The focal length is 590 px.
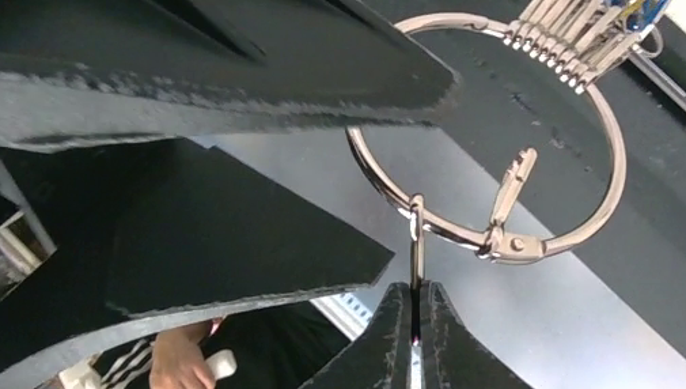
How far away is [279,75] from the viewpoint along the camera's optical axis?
105 mm

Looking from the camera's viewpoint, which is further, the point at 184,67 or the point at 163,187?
the point at 163,187

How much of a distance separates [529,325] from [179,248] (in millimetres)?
372

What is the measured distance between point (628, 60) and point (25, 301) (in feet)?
0.883

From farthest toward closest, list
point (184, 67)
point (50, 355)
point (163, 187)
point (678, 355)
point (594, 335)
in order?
point (594, 335), point (678, 355), point (163, 187), point (50, 355), point (184, 67)

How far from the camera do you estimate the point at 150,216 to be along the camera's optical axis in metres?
0.181

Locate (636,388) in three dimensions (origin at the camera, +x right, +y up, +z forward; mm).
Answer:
(229, -151, 426)

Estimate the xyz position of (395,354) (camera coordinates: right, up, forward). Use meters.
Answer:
(0.009, -0.025, 0.092)

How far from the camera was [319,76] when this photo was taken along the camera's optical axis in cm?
10.7

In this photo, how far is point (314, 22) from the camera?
0.369ft

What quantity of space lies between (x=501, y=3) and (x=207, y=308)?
0.748ft

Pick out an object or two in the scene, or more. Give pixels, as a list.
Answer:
- key (416, 242)
- keyring (621, 151)

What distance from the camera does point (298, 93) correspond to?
0.104 m

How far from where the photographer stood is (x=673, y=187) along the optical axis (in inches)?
11.76

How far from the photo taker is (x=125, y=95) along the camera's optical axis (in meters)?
0.094

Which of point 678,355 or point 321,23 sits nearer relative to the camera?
point 321,23

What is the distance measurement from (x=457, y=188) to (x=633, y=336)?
16.5 cm

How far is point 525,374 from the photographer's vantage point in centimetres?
52.3
